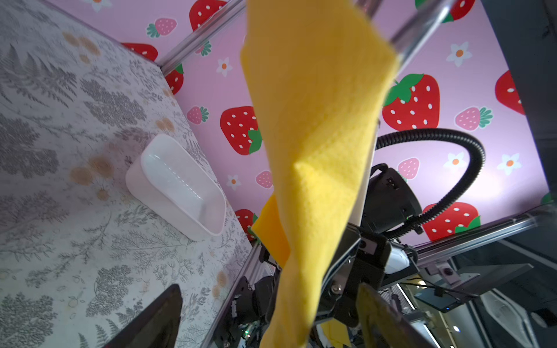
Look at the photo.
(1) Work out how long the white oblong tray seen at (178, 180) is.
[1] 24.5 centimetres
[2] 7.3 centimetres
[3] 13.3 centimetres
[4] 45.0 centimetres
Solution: 1
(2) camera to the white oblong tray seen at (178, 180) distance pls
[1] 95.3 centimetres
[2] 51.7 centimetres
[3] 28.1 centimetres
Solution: 2
